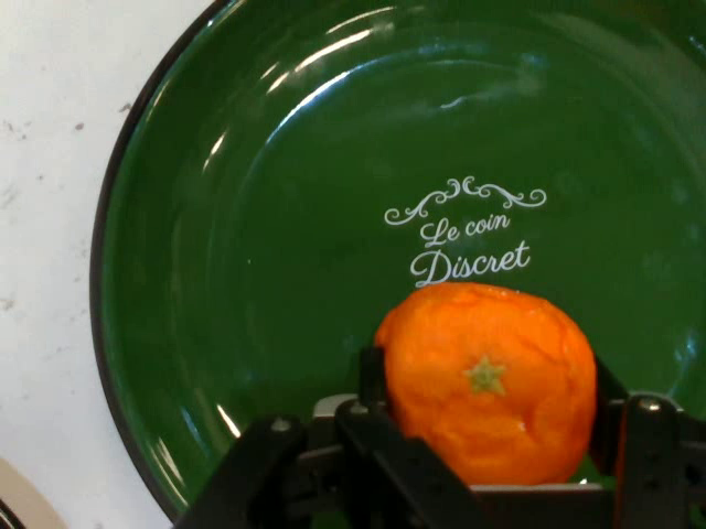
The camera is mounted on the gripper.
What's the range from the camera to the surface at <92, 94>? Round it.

0.24 meters

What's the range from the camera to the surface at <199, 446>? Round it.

0.21 meters

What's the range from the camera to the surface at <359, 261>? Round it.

0.22 meters

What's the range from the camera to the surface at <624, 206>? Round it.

0.22 meters

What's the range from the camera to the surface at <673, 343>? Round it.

0.21 meters

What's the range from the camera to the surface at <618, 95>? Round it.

0.23 meters

